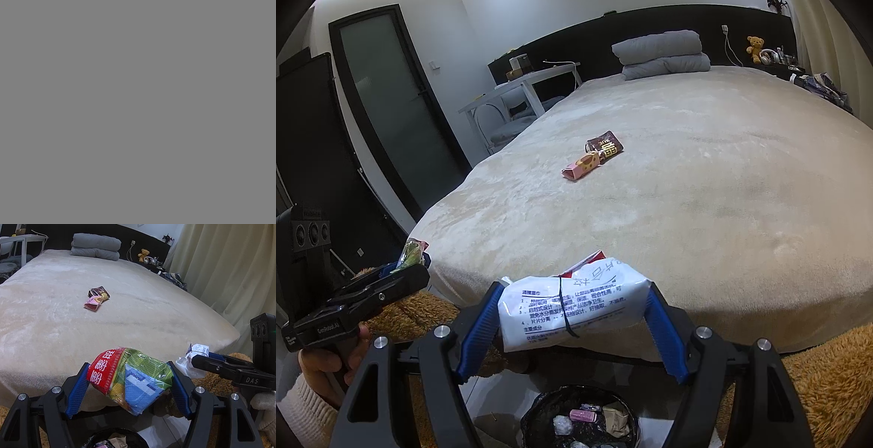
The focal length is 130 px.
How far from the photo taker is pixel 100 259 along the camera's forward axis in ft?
4.112

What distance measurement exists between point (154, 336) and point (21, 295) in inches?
16.99

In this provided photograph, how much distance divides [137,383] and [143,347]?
0.725ft

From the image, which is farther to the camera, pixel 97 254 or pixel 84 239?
pixel 97 254

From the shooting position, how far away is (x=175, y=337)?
1.308 ft

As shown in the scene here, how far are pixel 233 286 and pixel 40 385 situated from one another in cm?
155.6

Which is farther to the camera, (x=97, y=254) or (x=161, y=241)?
(x=161, y=241)

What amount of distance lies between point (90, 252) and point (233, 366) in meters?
1.673

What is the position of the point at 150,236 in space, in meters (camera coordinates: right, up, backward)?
(0.254, 1.760, -1.805)

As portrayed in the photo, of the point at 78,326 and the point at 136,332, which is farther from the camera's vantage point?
the point at 136,332

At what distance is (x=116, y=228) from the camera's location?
58.84 inches

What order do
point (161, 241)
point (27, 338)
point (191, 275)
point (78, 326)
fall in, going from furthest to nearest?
point (161, 241) > point (191, 275) > point (78, 326) > point (27, 338)

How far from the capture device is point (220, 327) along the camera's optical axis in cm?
69.1

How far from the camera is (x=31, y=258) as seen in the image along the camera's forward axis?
1.085 m

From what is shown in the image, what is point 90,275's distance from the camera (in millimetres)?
582

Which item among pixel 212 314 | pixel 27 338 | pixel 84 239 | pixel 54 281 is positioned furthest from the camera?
pixel 84 239

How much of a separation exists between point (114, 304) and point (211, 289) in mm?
1408

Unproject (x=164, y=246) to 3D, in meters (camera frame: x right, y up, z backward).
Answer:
(0.538, 1.721, -2.034)

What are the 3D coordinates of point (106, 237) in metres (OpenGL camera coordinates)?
(-0.377, 1.222, -1.230)

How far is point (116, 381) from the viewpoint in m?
0.093

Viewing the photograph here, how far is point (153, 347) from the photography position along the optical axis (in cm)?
32.4

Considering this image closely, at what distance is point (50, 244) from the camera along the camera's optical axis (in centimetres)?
119.0

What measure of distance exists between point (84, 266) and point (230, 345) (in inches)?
41.50
